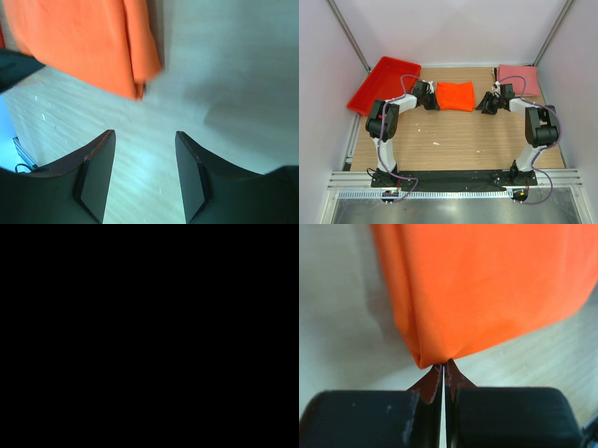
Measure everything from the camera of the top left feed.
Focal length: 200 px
[request] From the camera, how far is the orange cloth located at 81,39 in centimetres?
[reply] 18.3 centimetres.
[request] From the camera, how far is the point at 235,112 in centimetres?
[reply] 13.5 centimetres.
[request] From the camera, how far is the point at 174,198 in centimetres?
[reply] 21.4 centimetres.
[request] From the camera, how far is the point at 37,4 in centimetres?
[reply] 20.8 centimetres.
[request] From the camera, how far is the point at 226,7 in centimetres?
[reply] 11.6 centimetres.
[request] From the camera, how far is the point at 33,88 in centimetres?
[reply] 40.3 centimetres.
[request] Give me the range from the camera to the point at 157,57. In centimetres, please.
[reply] 15.9 centimetres.
[request] Report the depth value at the point at 268,130. In centimetres, please.
[reply] 12.5 centimetres.
